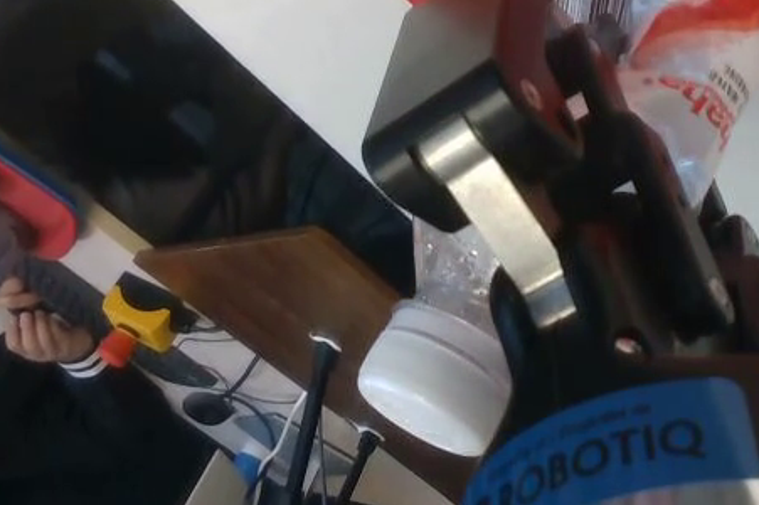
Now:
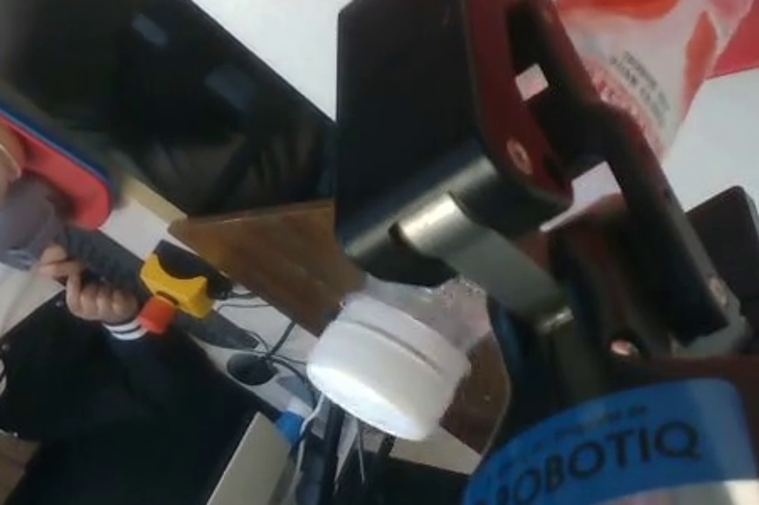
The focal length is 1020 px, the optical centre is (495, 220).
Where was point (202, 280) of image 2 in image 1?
[166, 312]
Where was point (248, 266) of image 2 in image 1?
[216, 297]
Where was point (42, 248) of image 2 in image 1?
[2, 278]
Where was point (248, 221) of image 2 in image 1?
[220, 250]
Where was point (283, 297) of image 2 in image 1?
[251, 330]
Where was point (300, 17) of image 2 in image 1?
[300, 34]
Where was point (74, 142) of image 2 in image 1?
[42, 168]
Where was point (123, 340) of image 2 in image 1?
[78, 378]
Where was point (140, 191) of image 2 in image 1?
[107, 220]
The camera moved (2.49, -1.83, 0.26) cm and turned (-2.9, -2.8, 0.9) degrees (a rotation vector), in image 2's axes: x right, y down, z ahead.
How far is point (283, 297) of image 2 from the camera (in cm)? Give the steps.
In image 1: (251, 330)
Lens distortion: small
Without the rotation = (251, 330) rotated by (2.9, 2.8, -0.9) degrees = (305, 281)
Disparity in x = 305 - 283 = 22 px
Pixels from centre = 305 - 495 = -190 px
Depth = (focal length · move right - pixels from centre · move ahead) / disparity = (1020 · 2.49 - (-190) · 0.26) / 22 = (2539.8 - (-49.4)) / 22 = 2589.2 / 22 = 117.7 cm
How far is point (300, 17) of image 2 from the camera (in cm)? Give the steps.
In image 1: (300, 34)
Lens distortion: small
Without the rotation = (300, 34) rotated by (2.9, 2.8, -0.9) degrees = (346, -15)
Disparity in x = 346 - 300 = 46 px
Pixels from centre = 346 - 495 = -149 px
Depth = (focal length · move right - pixels from centre · move ahead) / disparity = (1020 · 2.49 - (-149) · 0.26) / 46 = (2539.8 - (-38.74)) / 46 = 2578.54 / 46 = 56.1 cm
